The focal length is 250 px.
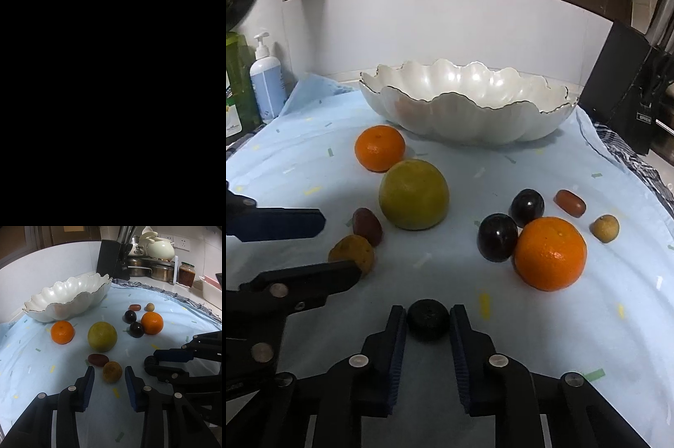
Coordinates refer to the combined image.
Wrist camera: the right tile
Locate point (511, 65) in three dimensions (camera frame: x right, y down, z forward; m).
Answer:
(0.126, -0.312, 0.422)

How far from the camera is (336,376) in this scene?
61 millimetres

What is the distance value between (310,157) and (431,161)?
0.134 meters

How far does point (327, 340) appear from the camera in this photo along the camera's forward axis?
11.0 cm

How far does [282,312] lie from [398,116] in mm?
224

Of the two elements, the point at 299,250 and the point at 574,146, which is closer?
the point at 299,250

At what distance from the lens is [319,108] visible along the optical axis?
37.4 centimetres

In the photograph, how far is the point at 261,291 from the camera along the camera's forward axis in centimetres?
7.0

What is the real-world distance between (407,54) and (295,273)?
450mm

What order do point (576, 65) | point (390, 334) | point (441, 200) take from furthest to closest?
point (576, 65) > point (441, 200) > point (390, 334)

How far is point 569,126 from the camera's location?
358mm

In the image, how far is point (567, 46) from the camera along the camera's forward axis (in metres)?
0.390

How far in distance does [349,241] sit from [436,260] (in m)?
0.054

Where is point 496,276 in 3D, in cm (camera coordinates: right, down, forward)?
(2.8, 3.1, 14.7)

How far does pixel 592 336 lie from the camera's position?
0.382 ft

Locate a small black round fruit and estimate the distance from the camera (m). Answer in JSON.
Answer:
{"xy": [428, 320], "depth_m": 0.114}

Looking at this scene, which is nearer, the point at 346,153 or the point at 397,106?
the point at 397,106

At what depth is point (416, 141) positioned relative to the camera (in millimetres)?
275
